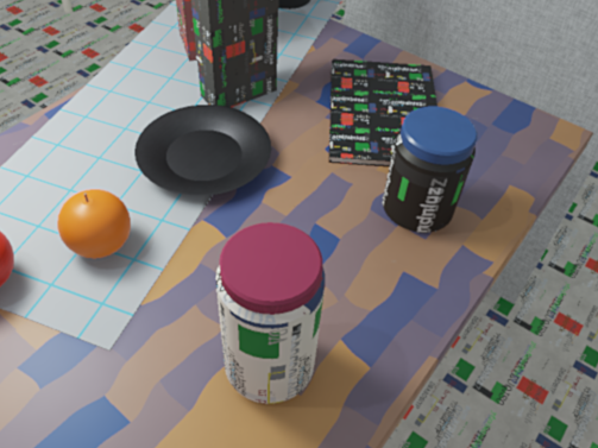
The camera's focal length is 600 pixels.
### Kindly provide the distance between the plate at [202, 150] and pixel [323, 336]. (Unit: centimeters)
Approx. 27.0 centimeters.

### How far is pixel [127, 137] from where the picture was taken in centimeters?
Approx. 69.4 centimeters.

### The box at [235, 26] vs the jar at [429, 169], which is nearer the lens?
The jar.

